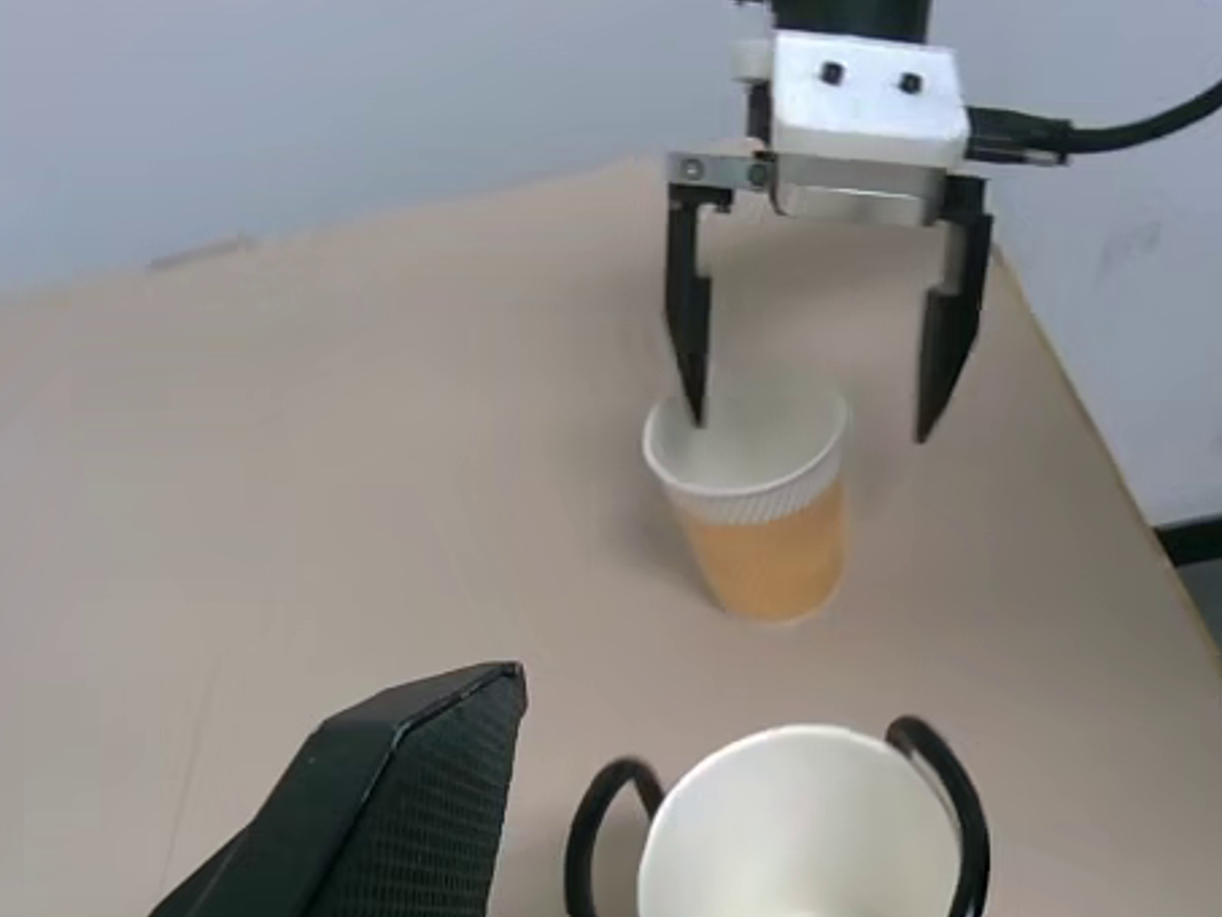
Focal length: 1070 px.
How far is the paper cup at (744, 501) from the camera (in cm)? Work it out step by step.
Actual span: about 9.1 cm
Opposite edges: (742, 615), (748, 375)
Apparent span = sqrt((748 - 742)^2 + (615 - 375)^2) = 240 px
Distance = focal length * actual span / apparent span = 1070 * 9.1 / 240 = 40.6 cm
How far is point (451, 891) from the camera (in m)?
0.083
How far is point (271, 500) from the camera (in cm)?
51.5
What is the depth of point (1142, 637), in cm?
39.2
